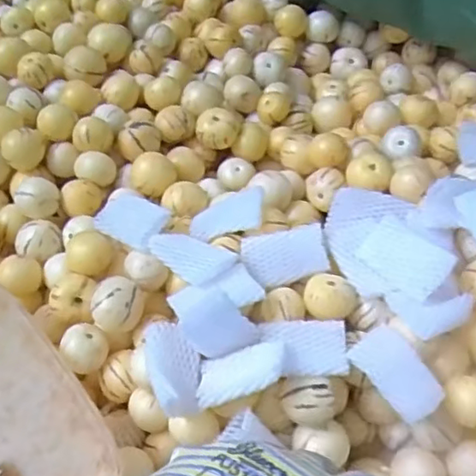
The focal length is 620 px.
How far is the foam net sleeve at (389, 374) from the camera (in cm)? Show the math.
Edge pixels: (363, 334), (434, 411)
Physical size: about 9.7 cm
Apparent size = sqrt((434 - 363)^2 + (411 - 334)^2) = 105 px
Distance = focal length * physical size / apparent size = 620 * 9.7 / 105 = 57.3 cm
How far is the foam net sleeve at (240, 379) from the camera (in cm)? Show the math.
Edge pixels: (198, 387), (284, 359)
Physical size: about 8.3 cm
Apparent size = sqrt((284 - 198)^2 + (387 - 359)^2) = 90 px
Distance = focal length * physical size / apparent size = 620 * 8.3 / 90 = 57.2 cm
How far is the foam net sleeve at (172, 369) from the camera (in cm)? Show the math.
Edge pixels: (172, 322), (172, 417)
Physical size: about 8.7 cm
Apparent size = 417 - 322 = 95 px
Distance = focal length * physical size / apparent size = 620 * 8.7 / 95 = 56.8 cm
